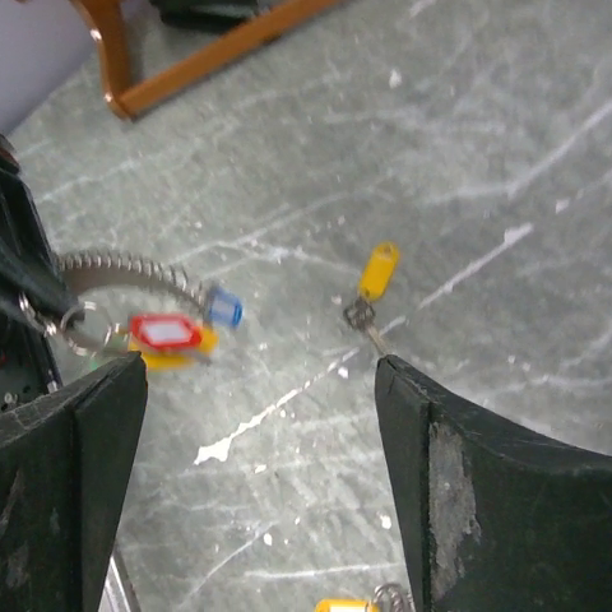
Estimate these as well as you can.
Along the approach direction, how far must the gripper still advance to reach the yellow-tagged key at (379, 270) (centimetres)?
about 19.3 cm
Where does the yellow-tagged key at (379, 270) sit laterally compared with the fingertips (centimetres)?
8.2 cm to the right
